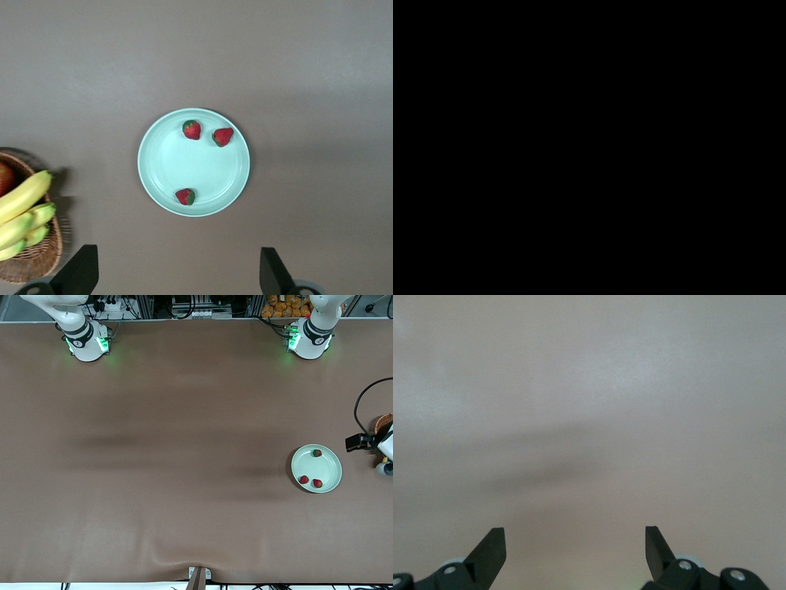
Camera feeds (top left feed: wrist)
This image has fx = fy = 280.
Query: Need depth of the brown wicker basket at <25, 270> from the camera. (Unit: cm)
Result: 55.1 cm
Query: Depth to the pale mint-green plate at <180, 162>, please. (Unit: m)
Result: 0.509 m
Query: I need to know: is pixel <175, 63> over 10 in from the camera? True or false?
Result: True
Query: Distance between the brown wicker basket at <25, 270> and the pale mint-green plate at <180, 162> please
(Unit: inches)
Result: 15.6 in
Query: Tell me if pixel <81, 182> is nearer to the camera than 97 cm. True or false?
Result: True
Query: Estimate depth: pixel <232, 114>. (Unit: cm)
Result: 49.5 cm
